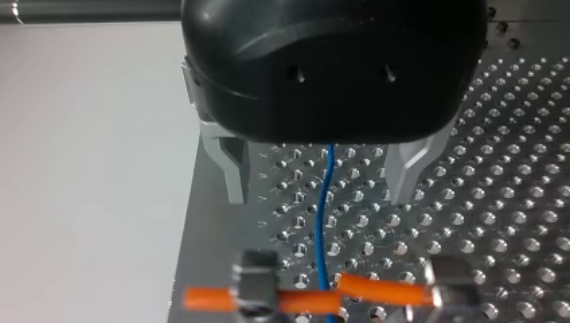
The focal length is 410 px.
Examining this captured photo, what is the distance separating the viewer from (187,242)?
249mm

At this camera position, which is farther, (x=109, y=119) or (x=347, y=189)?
(x=109, y=119)

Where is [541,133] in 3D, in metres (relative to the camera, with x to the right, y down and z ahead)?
(0.191, -0.031, 0.311)

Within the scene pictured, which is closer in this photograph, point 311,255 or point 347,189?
point 311,255

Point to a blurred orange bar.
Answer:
[381,287]

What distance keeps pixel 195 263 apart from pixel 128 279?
1.52 inches

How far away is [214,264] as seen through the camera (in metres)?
0.239

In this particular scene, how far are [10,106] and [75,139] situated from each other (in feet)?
0.263

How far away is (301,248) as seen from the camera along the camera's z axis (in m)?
0.248

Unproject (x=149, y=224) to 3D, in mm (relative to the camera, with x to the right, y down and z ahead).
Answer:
(-89, 32, 262)

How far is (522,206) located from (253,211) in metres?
0.174

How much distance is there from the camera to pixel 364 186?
0.279 meters

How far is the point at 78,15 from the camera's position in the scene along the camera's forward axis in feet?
1.644

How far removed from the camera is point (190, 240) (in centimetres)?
25.0

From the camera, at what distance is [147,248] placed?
250 millimetres

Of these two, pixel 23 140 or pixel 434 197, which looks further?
pixel 23 140

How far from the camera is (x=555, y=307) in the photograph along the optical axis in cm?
22.2

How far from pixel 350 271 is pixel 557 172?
0.171 meters
